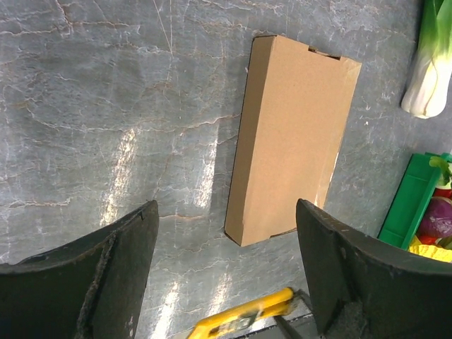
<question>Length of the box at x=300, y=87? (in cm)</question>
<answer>The longest side of the box at x=300, y=87 is approximately 19.8 centimetres.</answer>
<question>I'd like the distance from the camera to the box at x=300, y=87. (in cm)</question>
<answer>The box at x=300, y=87 is at a depth of 26.1 centimetres.</answer>
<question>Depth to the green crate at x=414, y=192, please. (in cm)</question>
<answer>The distance from the camera to the green crate at x=414, y=192 comes out to 55.4 centimetres.</answer>
